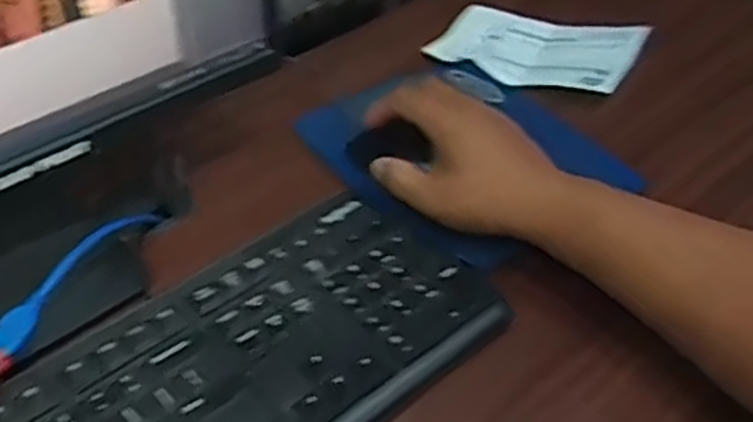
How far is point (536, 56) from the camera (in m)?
0.732
